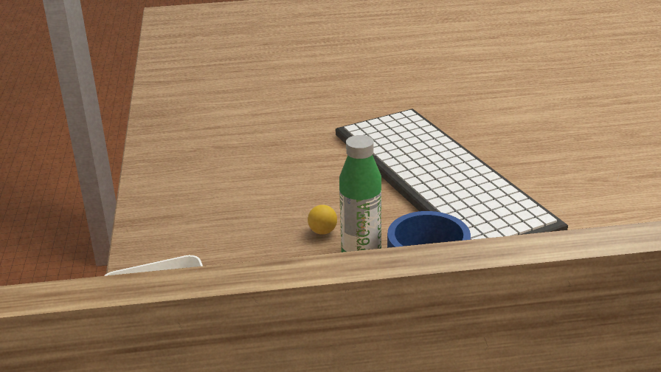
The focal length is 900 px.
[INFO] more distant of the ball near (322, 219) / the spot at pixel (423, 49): spot at pixel (423, 49)
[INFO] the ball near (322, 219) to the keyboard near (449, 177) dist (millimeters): 196
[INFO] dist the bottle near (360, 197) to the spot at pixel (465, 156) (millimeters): 274
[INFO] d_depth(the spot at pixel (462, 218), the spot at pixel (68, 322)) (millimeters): 738
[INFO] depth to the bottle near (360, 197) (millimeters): 979
